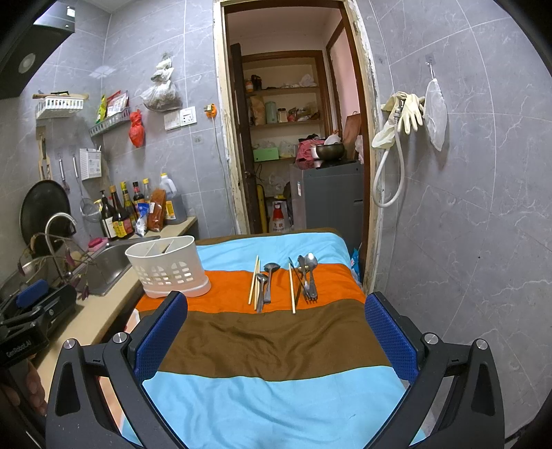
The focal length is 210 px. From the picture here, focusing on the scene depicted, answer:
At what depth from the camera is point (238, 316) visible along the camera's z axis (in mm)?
384

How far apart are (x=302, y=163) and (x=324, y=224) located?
2.037 ft

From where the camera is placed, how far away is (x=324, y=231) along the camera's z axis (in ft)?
2.177

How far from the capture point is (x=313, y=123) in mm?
2040

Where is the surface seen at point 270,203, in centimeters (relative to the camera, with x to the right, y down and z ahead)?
(-3.0, -28.4, 220.5)

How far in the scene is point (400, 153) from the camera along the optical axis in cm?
76.7

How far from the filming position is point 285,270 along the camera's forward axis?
527mm

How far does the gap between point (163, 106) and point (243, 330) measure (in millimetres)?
978

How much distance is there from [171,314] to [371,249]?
1239 millimetres

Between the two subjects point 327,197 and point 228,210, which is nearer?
point 228,210

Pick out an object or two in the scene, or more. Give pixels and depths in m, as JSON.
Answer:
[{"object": "striped cloth", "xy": [276, 338], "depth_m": 0.319}, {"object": "white slotted plastic utensil caddy", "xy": [169, 267], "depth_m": 0.411}, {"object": "steel sink", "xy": [106, 262], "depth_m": 0.776}]

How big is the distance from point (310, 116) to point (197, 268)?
2118 millimetres

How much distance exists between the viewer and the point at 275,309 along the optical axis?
15.69 inches

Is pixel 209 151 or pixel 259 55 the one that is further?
pixel 259 55

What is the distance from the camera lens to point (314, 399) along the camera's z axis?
0.208 meters

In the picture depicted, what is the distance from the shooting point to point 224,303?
428 millimetres

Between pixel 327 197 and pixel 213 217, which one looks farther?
pixel 327 197

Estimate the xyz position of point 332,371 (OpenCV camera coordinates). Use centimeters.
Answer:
(8.4, 20.0, 24.5)
